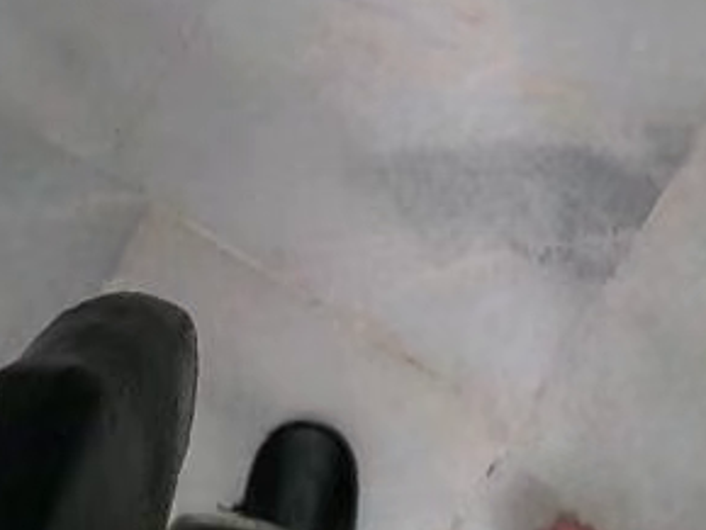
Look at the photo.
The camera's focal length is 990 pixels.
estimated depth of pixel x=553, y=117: 63.8cm
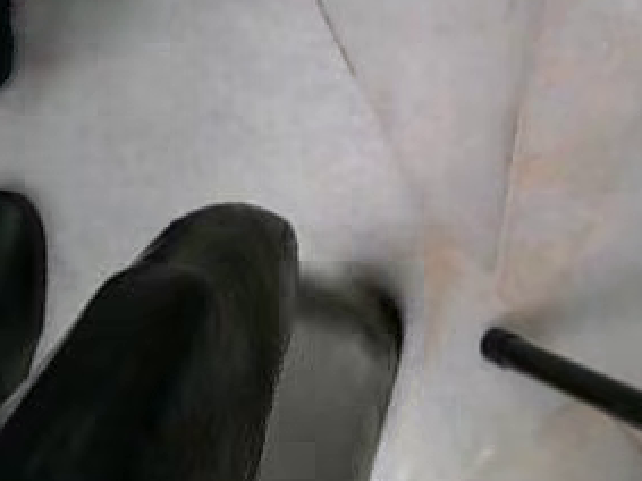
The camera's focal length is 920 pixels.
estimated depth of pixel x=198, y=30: 64.9cm
